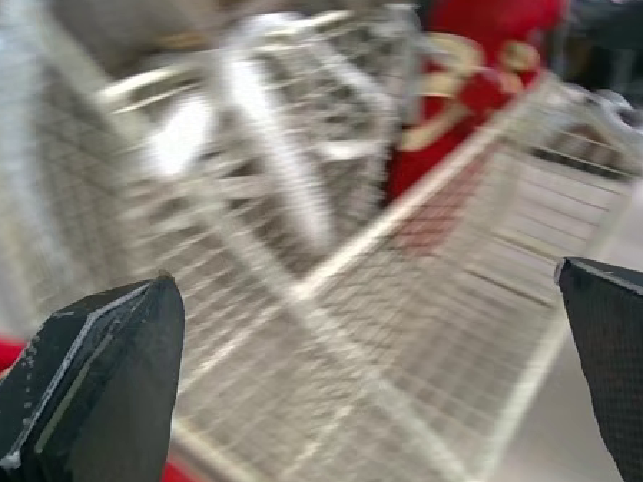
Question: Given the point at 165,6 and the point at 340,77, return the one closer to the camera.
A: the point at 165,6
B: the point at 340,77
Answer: A

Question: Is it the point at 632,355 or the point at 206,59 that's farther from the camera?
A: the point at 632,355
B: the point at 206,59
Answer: B

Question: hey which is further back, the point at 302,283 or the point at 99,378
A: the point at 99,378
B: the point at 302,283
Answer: B

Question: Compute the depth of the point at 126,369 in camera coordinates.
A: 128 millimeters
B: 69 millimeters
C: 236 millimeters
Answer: B

